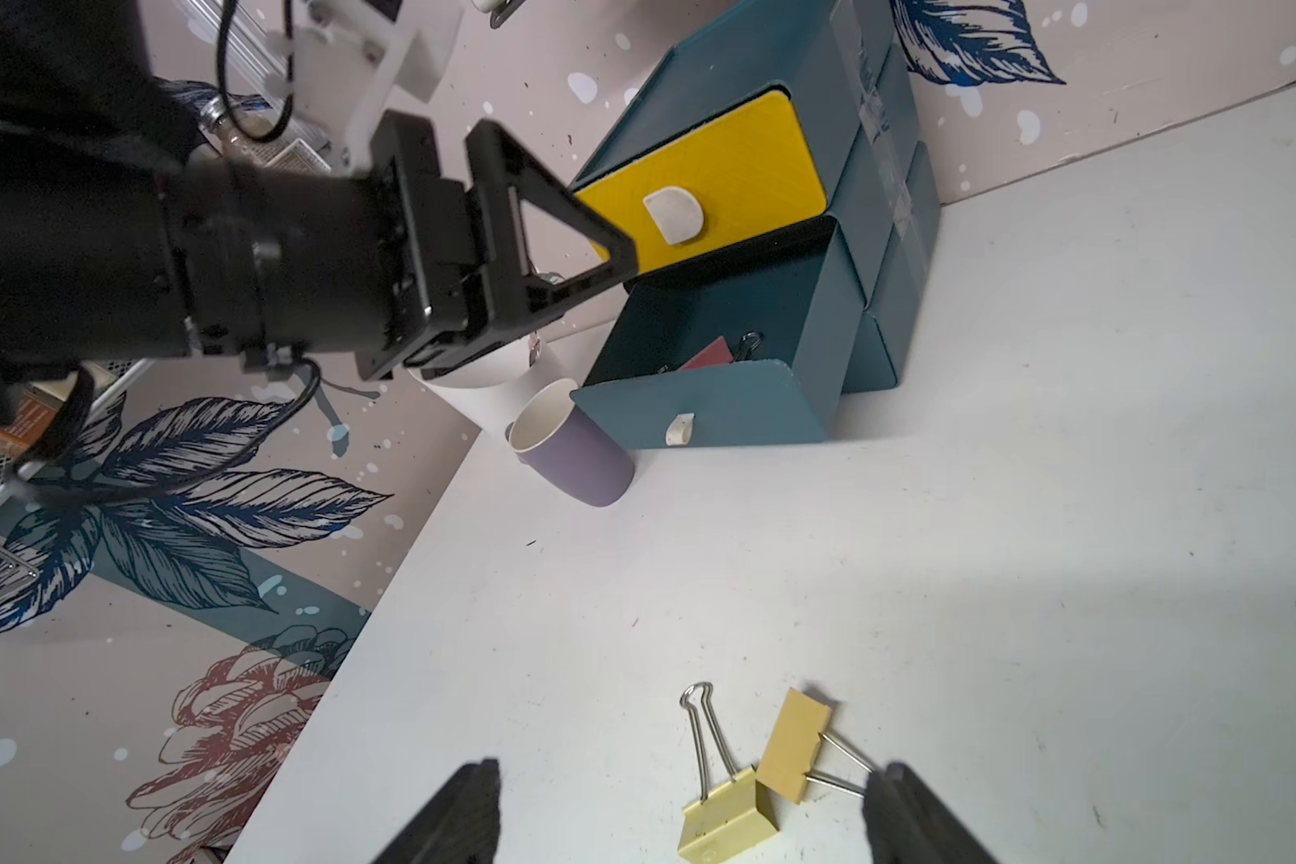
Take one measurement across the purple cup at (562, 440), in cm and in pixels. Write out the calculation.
True size ≈ 12.0 cm
Edge pixels: (531, 398), (609, 503)
Size in pixels = √((609 − 531)² + (503 − 398)²) = 131 px
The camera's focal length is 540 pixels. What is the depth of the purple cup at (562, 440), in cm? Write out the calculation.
Depth = focal length × true size / size in pixels = 540 × 12.0 / 131 = 49.5 cm
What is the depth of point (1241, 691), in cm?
22.9
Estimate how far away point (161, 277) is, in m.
0.145
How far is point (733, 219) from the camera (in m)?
0.351
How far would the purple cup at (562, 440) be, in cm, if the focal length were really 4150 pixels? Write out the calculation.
Depth = focal length × true size / size in pixels = 4150 × 12.0 / 131 = 380.2 cm
